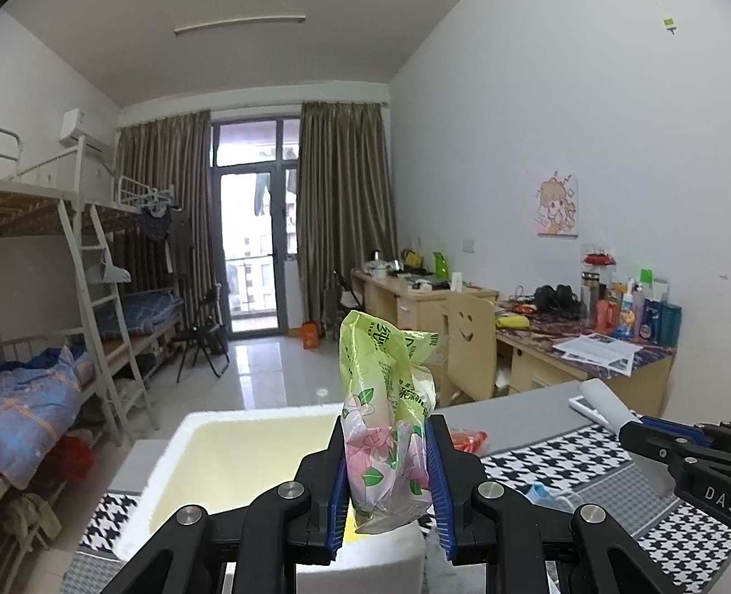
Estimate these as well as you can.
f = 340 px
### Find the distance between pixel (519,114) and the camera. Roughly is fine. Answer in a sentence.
The depth is 1.6 m.

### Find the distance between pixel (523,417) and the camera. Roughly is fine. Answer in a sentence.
The depth is 0.5 m.

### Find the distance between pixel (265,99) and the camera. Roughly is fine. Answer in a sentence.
The depth is 3.5 m.

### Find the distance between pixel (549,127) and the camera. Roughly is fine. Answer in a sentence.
The depth is 1.4 m.

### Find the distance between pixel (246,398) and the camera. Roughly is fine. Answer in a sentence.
The depth is 2.3 m.

